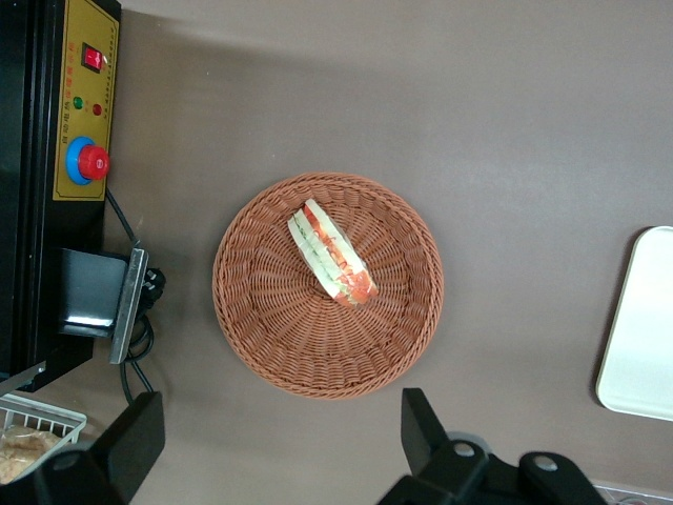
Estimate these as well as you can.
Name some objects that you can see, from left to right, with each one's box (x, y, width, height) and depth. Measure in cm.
- white wire basket: [0, 393, 87, 85], 59.3 cm
- brown wicker basket: [212, 173, 232, 226], 56.6 cm
- wrapped sandwich: [288, 199, 91, 108], 47.5 cm
- white plastic tray: [597, 226, 76, 195], 56.9 cm

